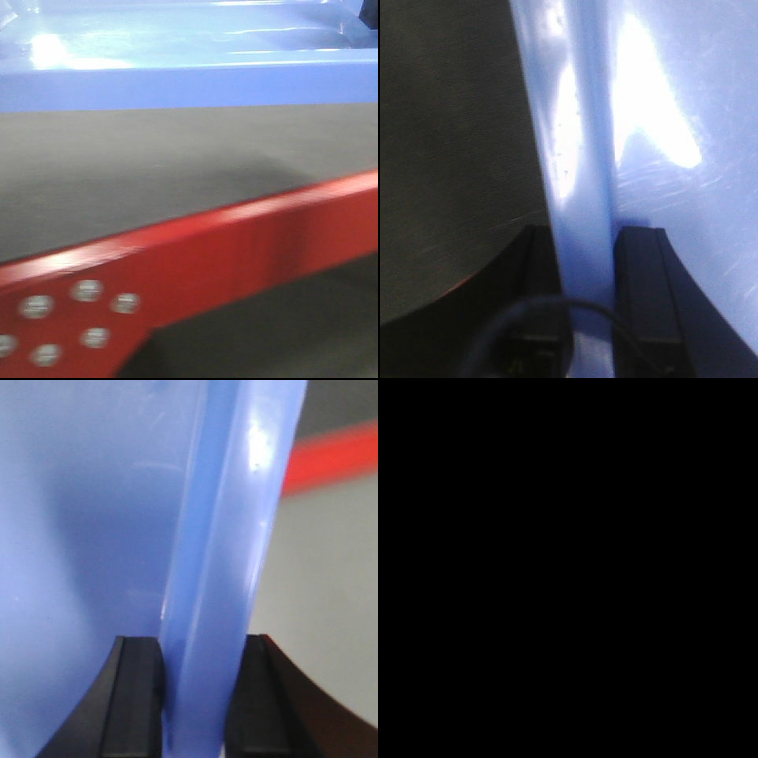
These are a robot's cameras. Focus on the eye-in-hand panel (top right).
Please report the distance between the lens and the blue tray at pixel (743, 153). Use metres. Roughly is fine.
0.13
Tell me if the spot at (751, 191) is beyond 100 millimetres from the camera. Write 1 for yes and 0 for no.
1
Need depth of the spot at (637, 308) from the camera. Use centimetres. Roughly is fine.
8
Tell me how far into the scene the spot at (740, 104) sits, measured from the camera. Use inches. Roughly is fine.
5
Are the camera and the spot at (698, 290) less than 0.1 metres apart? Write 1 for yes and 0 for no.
1
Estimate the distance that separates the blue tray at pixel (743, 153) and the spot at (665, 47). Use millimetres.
41
